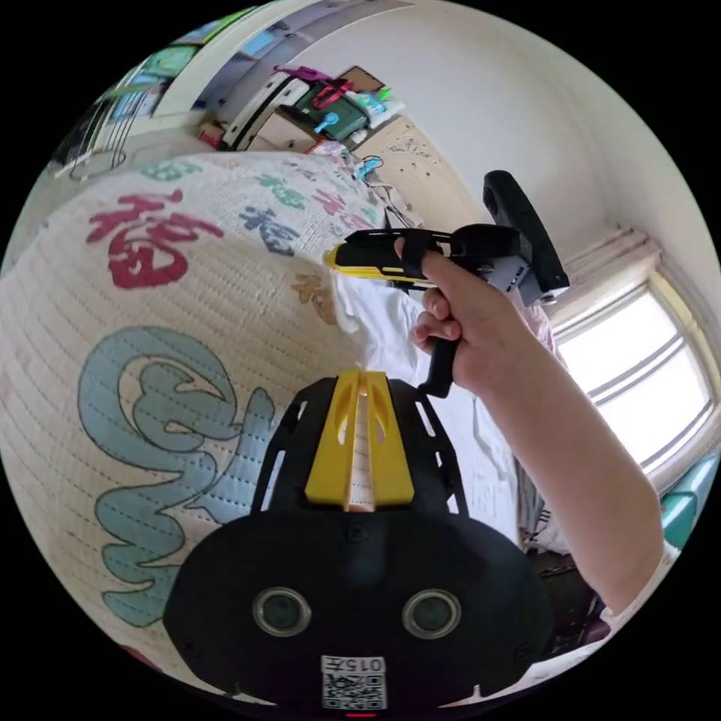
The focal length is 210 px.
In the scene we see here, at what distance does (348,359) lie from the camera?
0.242 meters

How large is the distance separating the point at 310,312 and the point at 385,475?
200 millimetres

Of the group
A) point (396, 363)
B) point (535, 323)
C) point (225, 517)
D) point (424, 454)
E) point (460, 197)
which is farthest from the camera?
point (460, 197)

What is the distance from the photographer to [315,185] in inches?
17.87

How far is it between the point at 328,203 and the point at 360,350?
1.531 ft

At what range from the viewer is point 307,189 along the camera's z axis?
1.310 ft

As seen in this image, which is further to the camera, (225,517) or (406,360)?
(406,360)

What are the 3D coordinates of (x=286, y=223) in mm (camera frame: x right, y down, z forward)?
(-122, -224, 271)

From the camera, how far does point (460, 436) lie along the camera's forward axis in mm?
354

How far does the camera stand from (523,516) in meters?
0.581

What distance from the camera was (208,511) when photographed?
0.293 feet

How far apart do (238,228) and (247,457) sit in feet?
0.814

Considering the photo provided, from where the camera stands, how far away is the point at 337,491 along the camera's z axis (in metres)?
0.062

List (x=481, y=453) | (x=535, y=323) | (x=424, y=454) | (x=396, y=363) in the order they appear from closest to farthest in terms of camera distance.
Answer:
(x=424, y=454), (x=396, y=363), (x=481, y=453), (x=535, y=323)

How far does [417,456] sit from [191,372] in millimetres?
149

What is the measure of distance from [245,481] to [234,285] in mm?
168

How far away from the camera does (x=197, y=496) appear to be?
89 millimetres

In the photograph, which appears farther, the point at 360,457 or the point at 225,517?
the point at 360,457

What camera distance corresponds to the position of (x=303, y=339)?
20.7cm

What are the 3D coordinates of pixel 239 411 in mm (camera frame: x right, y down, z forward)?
(-90, 32, 135)

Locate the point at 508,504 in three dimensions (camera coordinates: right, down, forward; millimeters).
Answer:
(422, 400, 456)

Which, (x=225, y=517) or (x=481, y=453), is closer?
(x=225, y=517)

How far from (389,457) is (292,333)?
16.5 centimetres
